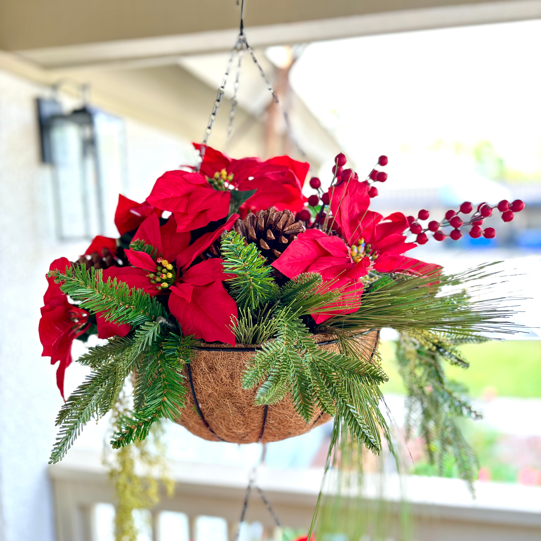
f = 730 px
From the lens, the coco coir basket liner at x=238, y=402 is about 0.86 m away.
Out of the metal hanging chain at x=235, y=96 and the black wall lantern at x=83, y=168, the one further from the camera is the black wall lantern.
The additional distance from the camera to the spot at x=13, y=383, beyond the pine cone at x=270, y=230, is 0.88 m.
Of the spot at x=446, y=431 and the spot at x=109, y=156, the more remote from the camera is the spot at x=109, y=156.
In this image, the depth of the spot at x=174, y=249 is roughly 0.87 m.
